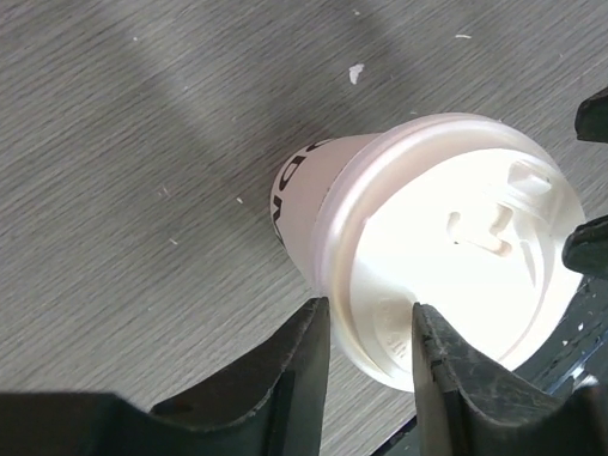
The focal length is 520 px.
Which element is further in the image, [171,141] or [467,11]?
[467,11]

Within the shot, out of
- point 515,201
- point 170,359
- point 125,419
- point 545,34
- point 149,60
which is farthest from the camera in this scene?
point 545,34

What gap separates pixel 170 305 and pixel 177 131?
0.08m

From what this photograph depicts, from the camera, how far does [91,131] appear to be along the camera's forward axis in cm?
22.4

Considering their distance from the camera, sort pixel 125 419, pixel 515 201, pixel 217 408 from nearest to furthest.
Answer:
pixel 125 419 < pixel 217 408 < pixel 515 201

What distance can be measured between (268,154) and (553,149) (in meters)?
0.18

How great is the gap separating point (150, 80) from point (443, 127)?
0.14 m

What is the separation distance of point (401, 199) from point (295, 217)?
0.224ft

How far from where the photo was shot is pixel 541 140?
0.974ft

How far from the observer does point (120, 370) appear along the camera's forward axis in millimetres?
248

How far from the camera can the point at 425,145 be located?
0.14 meters

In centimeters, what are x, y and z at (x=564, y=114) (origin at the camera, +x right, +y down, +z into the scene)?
(15.8, -7.0, 29.8)

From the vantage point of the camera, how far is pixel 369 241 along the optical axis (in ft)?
0.43

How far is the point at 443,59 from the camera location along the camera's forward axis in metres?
0.27

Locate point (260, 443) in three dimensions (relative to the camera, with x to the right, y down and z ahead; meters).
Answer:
(-0.005, 0.026, 0.062)

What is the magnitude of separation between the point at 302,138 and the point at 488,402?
0.19 m

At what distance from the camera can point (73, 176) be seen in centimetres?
22.5

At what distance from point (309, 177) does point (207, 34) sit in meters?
0.08

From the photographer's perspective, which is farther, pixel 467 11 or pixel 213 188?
pixel 467 11

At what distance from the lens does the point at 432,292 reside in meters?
0.14

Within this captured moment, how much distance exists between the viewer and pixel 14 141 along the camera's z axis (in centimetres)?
21.7

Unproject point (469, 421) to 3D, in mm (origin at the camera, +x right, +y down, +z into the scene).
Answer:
(21, 24, 62)

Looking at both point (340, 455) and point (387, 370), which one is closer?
point (387, 370)
